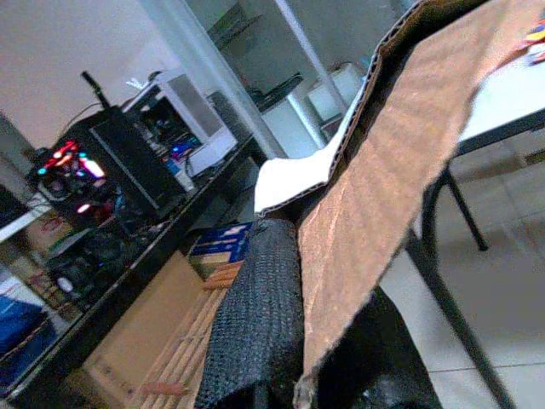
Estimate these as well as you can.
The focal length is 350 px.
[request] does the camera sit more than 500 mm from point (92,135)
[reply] yep
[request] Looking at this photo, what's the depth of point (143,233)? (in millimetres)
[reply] The depth is 1184 mm.
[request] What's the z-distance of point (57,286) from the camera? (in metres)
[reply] 1.005 m or so.
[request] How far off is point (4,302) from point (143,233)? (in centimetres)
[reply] Best guess: 44.7 cm.
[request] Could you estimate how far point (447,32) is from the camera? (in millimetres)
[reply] Maybe 64 mm.
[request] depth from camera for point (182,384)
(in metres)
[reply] Somewhere near 0.787 m.
